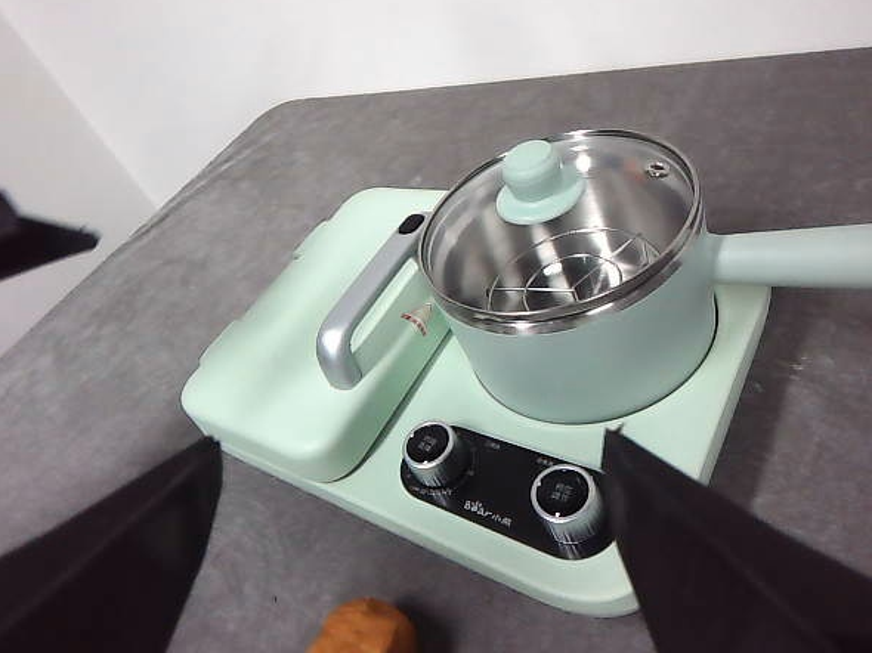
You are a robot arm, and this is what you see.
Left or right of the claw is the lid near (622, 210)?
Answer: Compared with the jaws, the lid near (622, 210) is off to the right.
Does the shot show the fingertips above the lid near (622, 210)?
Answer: No.
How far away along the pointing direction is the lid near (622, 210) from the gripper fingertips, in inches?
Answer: Along where the gripper points, the separation between its tips and the lid near (622, 210) is 10.6in.
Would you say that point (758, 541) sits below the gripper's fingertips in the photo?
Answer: Yes.
